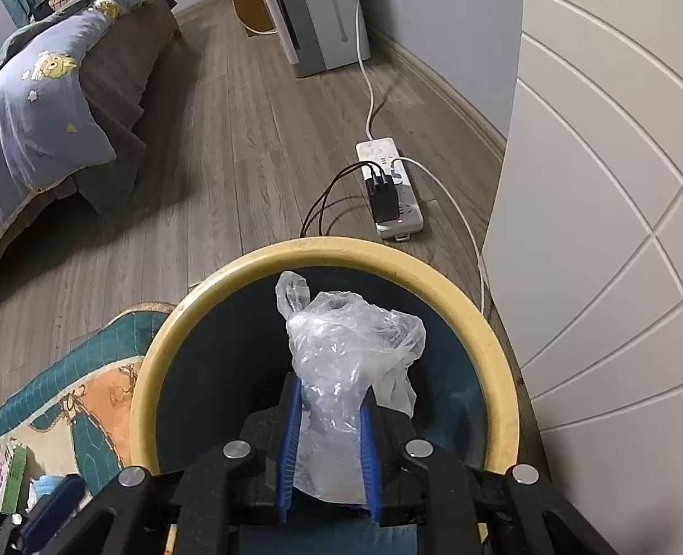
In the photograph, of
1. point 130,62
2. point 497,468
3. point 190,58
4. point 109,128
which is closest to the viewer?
point 497,468

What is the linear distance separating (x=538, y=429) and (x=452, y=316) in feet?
1.000

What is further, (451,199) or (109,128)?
(109,128)

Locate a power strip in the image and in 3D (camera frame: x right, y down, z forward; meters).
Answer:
(409, 206), at (0.111, -0.116, 0.542)

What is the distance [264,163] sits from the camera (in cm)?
71.6

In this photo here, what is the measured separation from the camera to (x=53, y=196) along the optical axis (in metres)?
0.637

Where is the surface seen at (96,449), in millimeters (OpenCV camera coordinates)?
(-218, 149, 219)

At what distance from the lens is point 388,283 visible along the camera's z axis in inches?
9.21

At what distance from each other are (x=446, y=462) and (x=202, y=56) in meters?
1.711

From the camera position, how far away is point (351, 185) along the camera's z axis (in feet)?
2.072

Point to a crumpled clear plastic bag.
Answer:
(348,345)

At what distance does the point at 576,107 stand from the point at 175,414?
370 mm

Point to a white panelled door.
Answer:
(638, 189)

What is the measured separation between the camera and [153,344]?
0.752 ft

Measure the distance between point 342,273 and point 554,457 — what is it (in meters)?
0.350

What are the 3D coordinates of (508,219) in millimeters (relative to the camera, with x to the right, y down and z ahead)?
(184, -67, 344)

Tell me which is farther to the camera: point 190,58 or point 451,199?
point 190,58

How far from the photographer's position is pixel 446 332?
0.708 ft

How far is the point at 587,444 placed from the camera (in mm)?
243

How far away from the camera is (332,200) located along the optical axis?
62.1 cm

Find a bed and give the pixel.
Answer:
[25,121]
